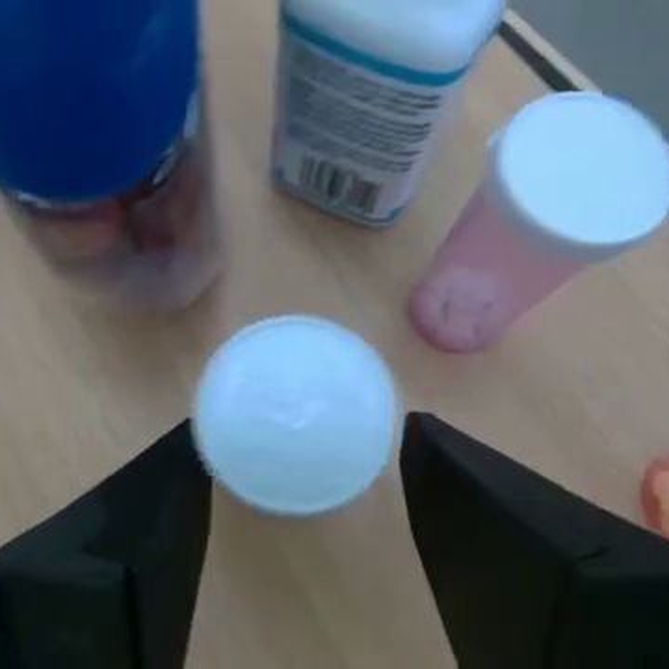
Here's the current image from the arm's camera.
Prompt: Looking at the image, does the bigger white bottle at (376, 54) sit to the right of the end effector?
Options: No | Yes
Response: Yes

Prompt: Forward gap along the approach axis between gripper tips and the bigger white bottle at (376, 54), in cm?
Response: 1.7 cm.

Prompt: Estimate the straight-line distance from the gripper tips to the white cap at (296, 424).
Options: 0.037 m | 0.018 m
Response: 0.037 m

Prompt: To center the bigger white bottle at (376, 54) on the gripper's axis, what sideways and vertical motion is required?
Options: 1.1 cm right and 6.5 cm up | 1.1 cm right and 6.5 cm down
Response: 1.1 cm right and 6.5 cm up

